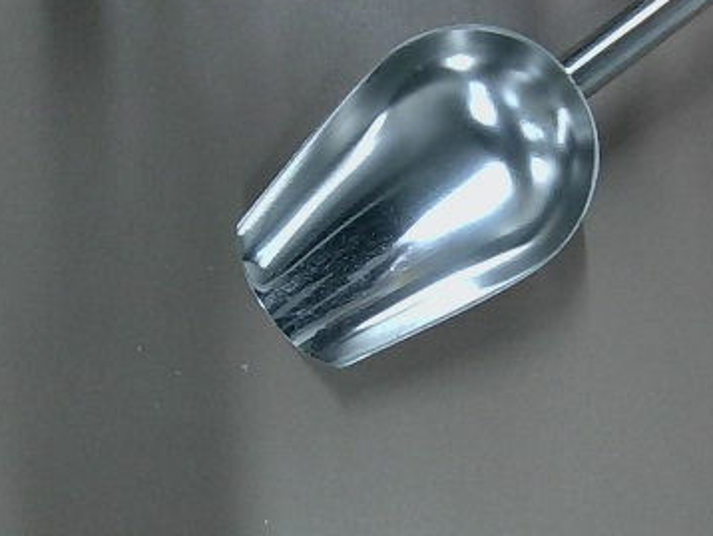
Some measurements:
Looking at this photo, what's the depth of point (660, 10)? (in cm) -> Somewhere near 33.8 centimeters.
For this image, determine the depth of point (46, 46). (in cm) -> Maybe 39.3 centimeters.
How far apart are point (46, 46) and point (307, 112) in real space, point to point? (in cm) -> Roughly 11.1 centimeters in a straight line.
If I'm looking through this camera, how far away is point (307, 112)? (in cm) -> 38.7 centimeters, roughly.
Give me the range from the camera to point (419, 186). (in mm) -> The camera is 359 millimeters from point (419, 186).
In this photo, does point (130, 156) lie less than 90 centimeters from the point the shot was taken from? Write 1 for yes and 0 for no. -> 1
